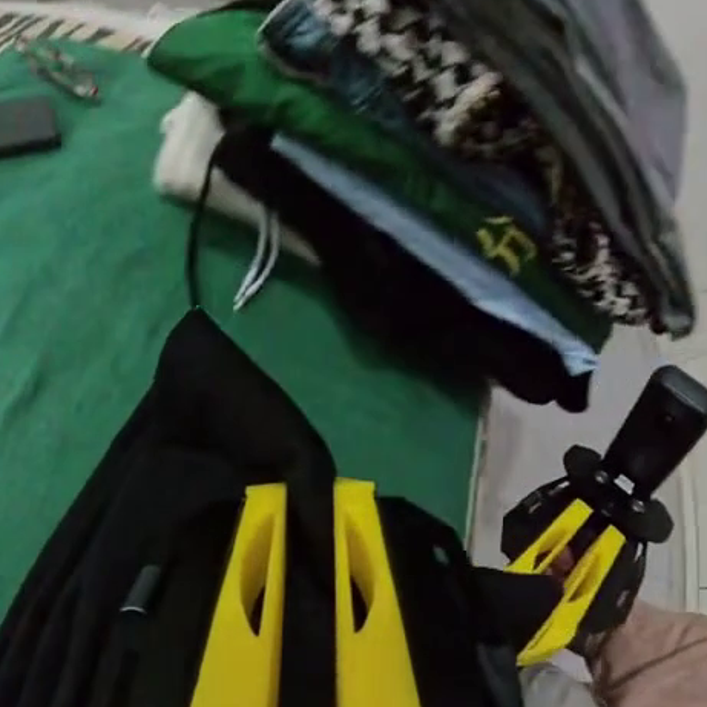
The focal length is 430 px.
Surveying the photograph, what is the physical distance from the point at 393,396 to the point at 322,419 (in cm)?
8.1

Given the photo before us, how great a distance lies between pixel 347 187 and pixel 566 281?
17.6cm

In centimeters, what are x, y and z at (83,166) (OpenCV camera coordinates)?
(-22.8, -18.3, 33.3)

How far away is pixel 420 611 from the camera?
7.3 centimetres

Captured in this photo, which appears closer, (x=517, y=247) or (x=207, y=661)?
(x=207, y=661)

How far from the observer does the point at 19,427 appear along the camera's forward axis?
0.734 ft

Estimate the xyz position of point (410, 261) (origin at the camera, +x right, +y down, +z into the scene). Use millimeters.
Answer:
(44, -72, 340)

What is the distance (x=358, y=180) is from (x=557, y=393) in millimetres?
259

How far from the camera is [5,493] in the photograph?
0.661 feet

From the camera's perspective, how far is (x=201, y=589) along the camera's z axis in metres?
0.074

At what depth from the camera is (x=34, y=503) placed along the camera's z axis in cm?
20.8

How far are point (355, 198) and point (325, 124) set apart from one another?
0.059 metres

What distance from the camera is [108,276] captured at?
11.91 inches

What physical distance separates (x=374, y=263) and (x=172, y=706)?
1.073 ft

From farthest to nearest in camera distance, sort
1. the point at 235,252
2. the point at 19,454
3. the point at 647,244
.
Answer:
the point at 235,252 → the point at 647,244 → the point at 19,454

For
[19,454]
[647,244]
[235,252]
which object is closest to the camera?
[19,454]

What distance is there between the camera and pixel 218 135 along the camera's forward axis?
1.197 ft

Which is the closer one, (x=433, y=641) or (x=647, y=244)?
(x=433, y=641)

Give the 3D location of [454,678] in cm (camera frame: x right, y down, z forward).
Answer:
(1.9, 5.4, 5.9)

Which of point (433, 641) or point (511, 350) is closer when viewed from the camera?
point (433, 641)

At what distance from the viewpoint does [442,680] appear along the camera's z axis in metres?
0.058

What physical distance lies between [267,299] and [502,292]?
0.630 ft

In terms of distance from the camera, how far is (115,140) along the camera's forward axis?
1.185 feet
